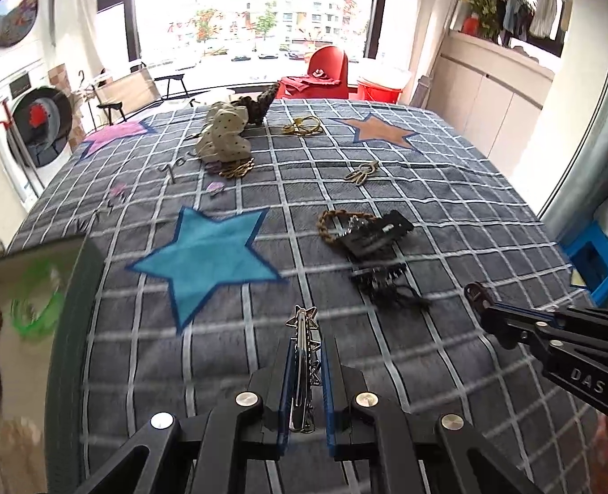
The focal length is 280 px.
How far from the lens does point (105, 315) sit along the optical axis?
17.1cm

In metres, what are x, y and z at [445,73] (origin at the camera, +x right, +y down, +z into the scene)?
(1.005, -1.294, 1.523)

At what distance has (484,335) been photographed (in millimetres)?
177

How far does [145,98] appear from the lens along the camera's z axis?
4.259 ft

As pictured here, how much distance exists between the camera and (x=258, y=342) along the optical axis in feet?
0.555

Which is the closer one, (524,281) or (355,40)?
(524,281)

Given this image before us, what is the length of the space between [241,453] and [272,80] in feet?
7.444

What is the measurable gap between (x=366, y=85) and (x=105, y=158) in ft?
5.704

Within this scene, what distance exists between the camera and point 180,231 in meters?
0.235

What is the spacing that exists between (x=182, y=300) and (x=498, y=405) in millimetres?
246

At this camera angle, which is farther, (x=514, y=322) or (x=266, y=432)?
(x=514, y=322)

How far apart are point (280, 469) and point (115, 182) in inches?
14.12

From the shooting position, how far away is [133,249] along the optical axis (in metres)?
0.218

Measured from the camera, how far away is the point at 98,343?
0.508 ft

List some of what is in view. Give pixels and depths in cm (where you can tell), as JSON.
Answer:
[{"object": "checked bedspread", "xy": [440, 220], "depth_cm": 26.7}, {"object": "large black hair clip", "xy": [377, 236], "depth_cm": 22.7}, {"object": "silver star hair clip", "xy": [304, 327], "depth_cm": 13.4}, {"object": "gold chain", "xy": [303, 126]}, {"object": "open box", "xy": [82, 274], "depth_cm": 16.6}, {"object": "braided brown ring", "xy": [334, 220]}]

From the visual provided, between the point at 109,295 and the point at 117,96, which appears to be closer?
the point at 109,295

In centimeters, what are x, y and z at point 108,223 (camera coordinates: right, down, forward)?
(-20.7, -3.0, 23.9)

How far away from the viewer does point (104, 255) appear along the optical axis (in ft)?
0.693
